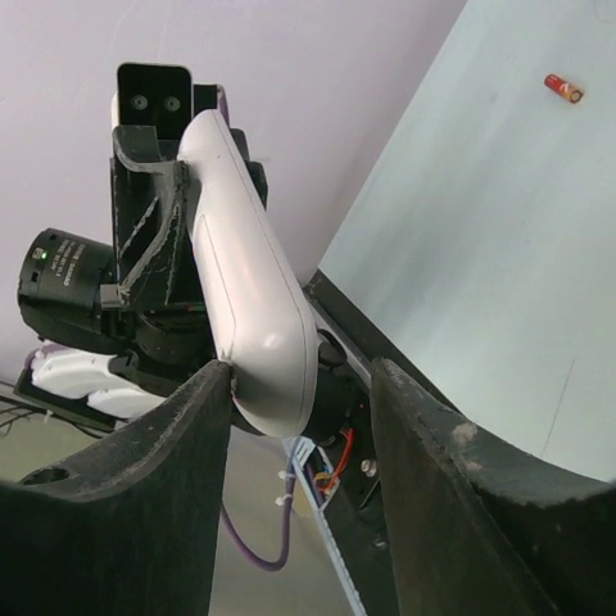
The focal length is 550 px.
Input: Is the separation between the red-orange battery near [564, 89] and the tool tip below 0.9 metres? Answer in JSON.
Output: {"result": true}
